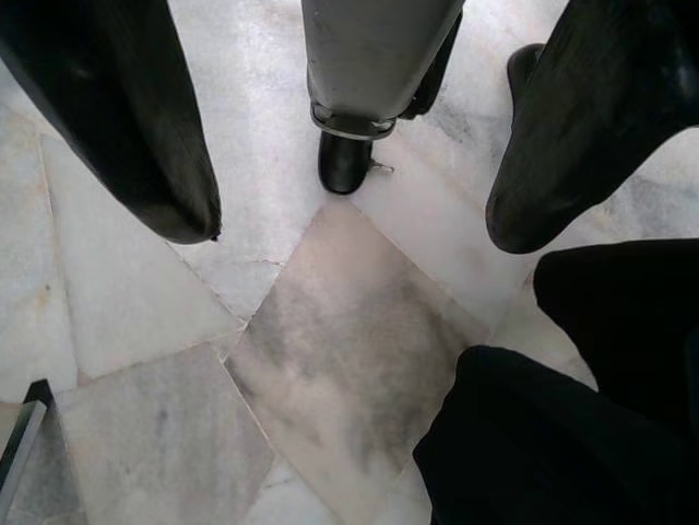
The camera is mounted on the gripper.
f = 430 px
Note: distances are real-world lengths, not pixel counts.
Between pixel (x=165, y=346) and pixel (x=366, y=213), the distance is 340 mm.
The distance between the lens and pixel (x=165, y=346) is 616 mm.
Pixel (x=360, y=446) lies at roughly 640 mm from the camera.
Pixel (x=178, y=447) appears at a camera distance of 624 mm.
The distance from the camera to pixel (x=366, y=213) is 621 mm.
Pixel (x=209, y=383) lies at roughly 622 mm from the camera.
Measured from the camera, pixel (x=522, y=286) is 639 mm away.
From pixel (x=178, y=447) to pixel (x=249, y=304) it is 231 mm.
